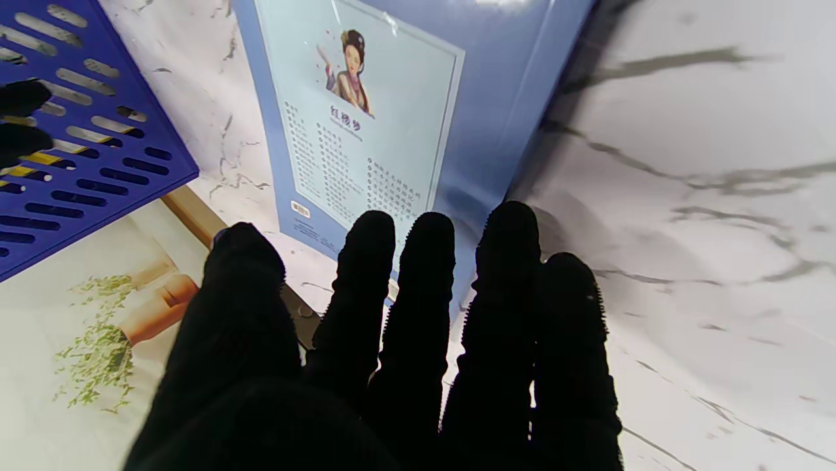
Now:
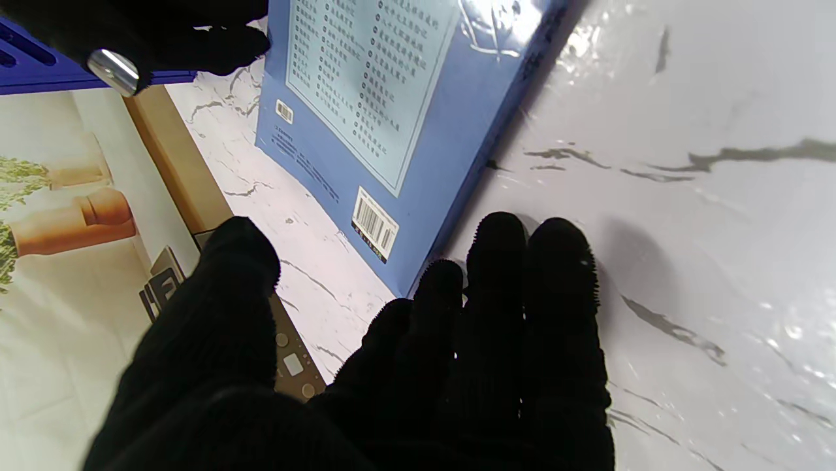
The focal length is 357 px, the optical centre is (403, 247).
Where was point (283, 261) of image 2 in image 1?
[304, 283]
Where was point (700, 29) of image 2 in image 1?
[374, 86]
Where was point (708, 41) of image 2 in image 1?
[380, 91]
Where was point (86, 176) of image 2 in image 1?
[158, 271]
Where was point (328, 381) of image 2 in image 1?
hidden
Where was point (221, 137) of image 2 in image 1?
[231, 208]
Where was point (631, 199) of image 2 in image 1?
[406, 175]
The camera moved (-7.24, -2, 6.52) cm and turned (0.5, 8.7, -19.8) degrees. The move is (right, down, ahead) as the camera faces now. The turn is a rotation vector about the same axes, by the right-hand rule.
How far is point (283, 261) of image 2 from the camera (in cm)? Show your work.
Match in image 1: (304, 283)
Lens distortion: small
With the camera's turn undone = (304, 283) rotated by (-0.5, -8.7, 19.8) degrees = (236, 241)
Parallax in x = 236 − 283 = -47 px
Pixels from centre = 236 − 403 = -167 px
Depth = (focal length × move right − pixels from centre × move ahead) / parallax = (357 × (-7.24) − (-167) × 6.52) / (-47) = (-2584.68 − (-1088.84)) / (-47) = -1495.84 / (-47) = 31.8 cm
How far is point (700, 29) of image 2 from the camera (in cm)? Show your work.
Match in image 1: (374, 86)
Lens distortion: small
With the camera's turn undone = (374, 86) rotated by (-0.5, -8.7, 19.8) degrees = (377, 78)
Parallax in x = 377 − 700 = -323 px
Pixels from centre = 377 − 403 = -26 px
Depth = (focal length × move right − pixels from centre × move ahead) / parallax = (357 × (-7.24) − (-26) × 6.52) / (-323) = (-2584.68 − (-169.52)) / (-323) = -2415.16 / (-323) = 7.5 cm
